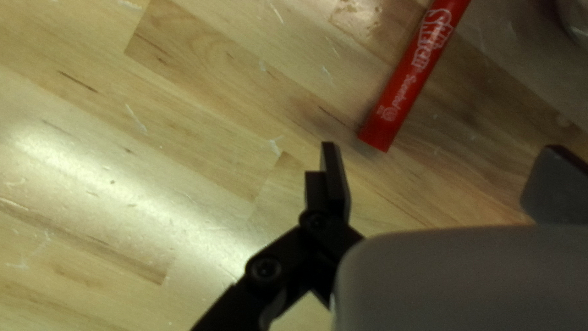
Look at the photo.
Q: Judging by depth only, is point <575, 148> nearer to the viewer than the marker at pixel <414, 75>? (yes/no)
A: No.
